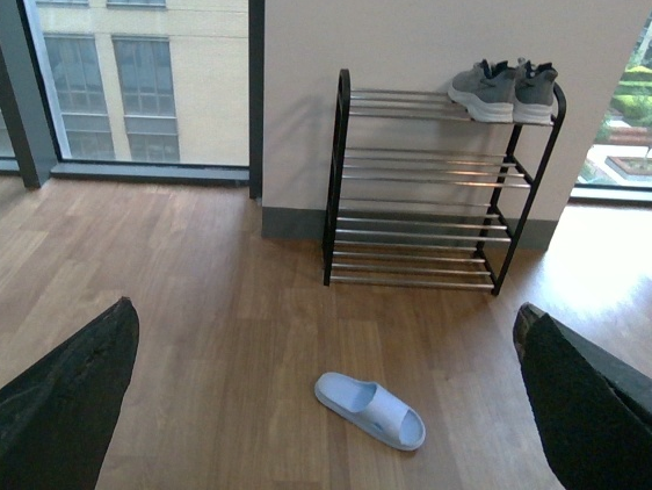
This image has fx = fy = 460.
What would you say the width of the pale blue slide sandal @ 364,403 is? Measure in inches.

3.0 in

Which is farther away in this picture, the pale blue slide sandal @ 364,403 or the shoe rack @ 457,252?

The shoe rack

length the pale blue slide sandal @ 364,403 please
Measure in inches.

7.6 in

Give me the direct distance from the pale blue slide sandal @ 364,403 to the shoe rack @ 457,252. Measure in inches.

23.0 in

